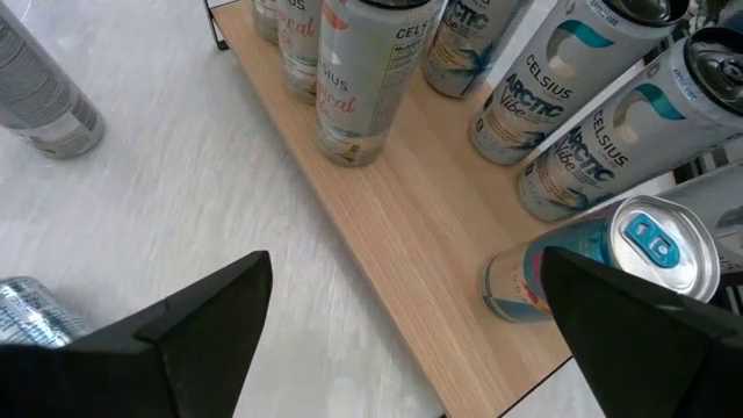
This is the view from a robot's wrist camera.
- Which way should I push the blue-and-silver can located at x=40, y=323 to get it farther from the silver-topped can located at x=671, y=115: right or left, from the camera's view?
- left
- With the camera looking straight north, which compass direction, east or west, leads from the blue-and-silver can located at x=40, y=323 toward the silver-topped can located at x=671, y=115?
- east
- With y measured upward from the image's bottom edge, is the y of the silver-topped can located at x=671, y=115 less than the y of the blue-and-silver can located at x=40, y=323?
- no
